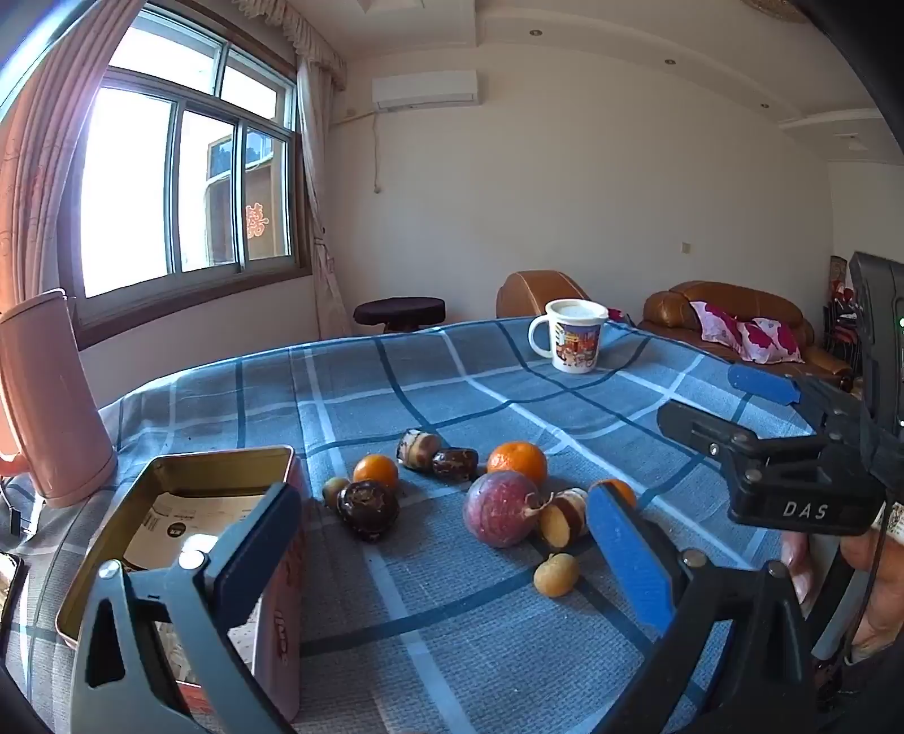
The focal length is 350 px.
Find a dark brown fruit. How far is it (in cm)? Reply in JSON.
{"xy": [368, 508], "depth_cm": 22.3}
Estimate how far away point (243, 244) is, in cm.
155.4
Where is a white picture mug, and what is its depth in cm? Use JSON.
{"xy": [576, 322], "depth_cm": 46.9}
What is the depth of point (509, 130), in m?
2.029
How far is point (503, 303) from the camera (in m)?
1.929
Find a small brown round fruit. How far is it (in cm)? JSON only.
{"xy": [557, 574], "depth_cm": 16.7}
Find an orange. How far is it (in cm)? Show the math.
Position in the image: (522, 457)
Endpoints: (492, 452), (547, 468)
Size in the image = √((547 - 492)² + (468 - 452)²) = 57 px
Physical size ≈ 4.6 cm
Depth = focal length × physical size / size in the image = 350 × 4.6 / 57 = 28.2 cm
